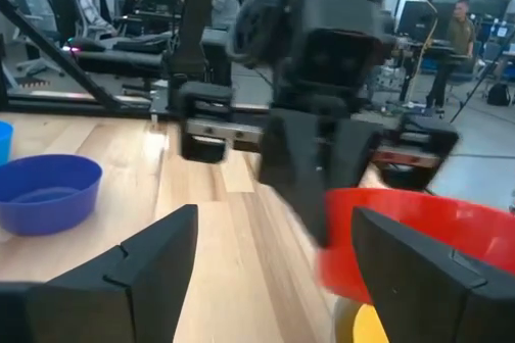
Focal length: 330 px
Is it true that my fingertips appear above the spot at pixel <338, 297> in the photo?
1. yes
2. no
1. yes
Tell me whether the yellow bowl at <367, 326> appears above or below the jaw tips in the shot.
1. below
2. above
1. below
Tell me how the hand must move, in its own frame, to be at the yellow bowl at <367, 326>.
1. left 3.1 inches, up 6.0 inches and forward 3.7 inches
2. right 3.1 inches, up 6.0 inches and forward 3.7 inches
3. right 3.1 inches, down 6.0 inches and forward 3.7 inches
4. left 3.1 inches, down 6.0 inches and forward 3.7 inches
3. right 3.1 inches, down 6.0 inches and forward 3.7 inches
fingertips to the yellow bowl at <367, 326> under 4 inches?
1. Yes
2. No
2. No
